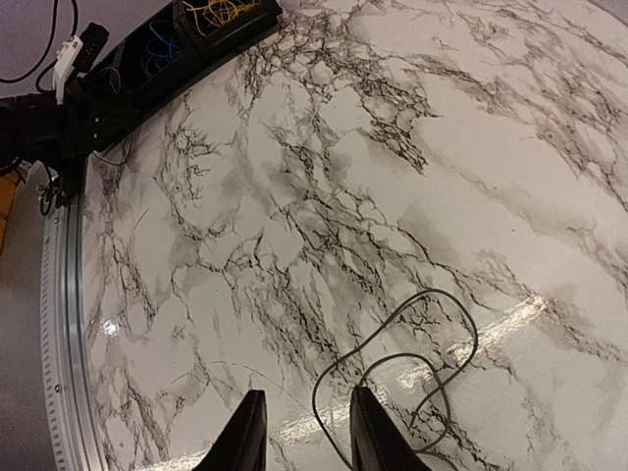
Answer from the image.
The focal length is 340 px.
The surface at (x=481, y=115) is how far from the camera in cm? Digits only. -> 23.6
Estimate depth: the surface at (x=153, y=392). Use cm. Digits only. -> 25.5
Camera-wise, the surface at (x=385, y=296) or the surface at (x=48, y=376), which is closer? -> surface at (x=385, y=296)
